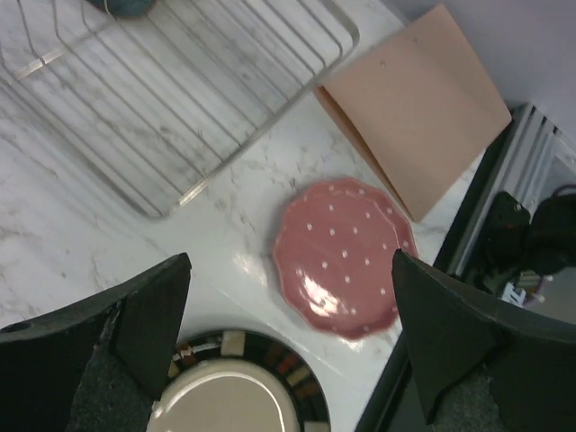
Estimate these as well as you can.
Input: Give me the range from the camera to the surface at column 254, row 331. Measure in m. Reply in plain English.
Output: Looking through the camera, the surface at column 254, row 331 is about 0.371 m away.
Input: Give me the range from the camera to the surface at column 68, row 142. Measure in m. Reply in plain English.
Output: Looking through the camera, the surface at column 68, row 142 is about 0.360 m away.
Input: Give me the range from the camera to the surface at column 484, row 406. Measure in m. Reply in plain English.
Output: Looking through the camera, the surface at column 484, row 406 is about 0.076 m away.
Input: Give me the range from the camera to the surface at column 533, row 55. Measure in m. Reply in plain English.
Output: Looking through the camera, the surface at column 533, row 55 is about 0.579 m away.
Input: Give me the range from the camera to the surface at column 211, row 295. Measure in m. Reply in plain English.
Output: Looking through the camera, the surface at column 211, row 295 is about 0.384 m away.
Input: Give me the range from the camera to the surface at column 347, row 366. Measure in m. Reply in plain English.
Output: Looking through the camera, the surface at column 347, row 366 is about 0.423 m away.
